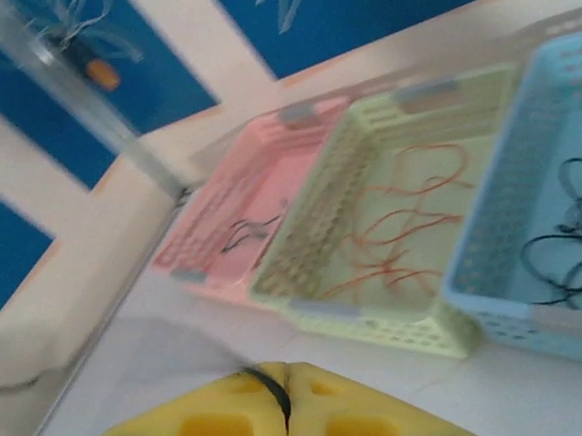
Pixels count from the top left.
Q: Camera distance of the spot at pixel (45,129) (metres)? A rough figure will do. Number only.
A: 0.85
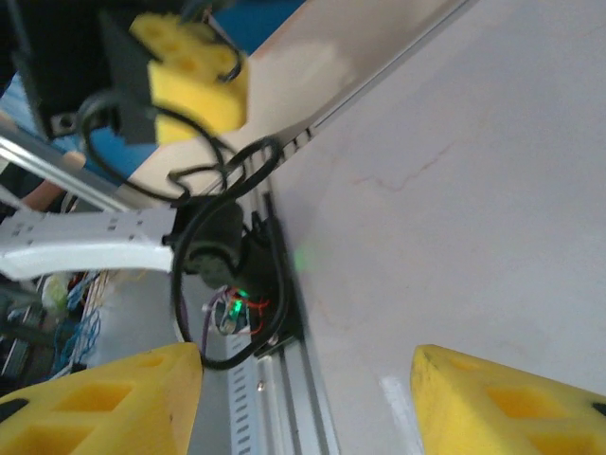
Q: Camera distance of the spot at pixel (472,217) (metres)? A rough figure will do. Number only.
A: 0.35
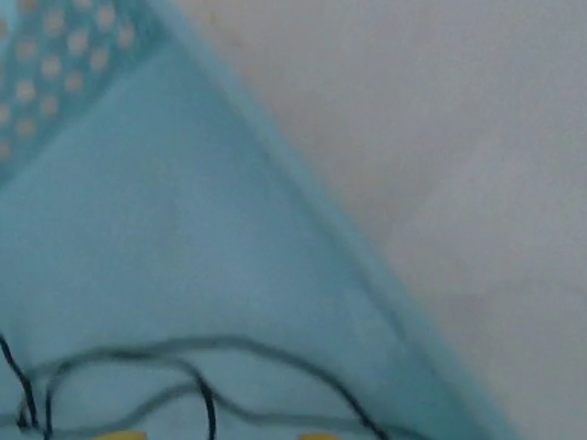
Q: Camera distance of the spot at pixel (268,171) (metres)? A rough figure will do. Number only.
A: 0.24
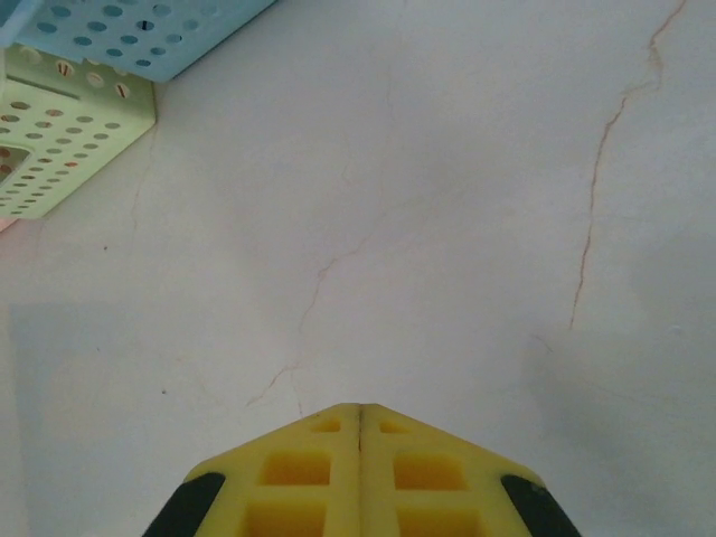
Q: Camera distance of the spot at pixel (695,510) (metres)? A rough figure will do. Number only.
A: 0.12
